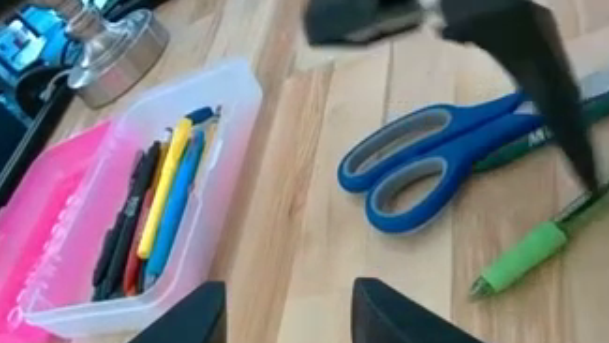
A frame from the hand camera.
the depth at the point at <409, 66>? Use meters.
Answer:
Maybe 0.394m.
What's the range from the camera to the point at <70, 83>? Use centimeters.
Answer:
The point at <70, 83> sits about 69.5cm away.
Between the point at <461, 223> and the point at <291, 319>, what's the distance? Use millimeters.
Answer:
approx 94mm
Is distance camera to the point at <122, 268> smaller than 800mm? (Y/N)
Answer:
Y.
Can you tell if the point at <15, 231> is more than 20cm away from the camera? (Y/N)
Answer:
Y.
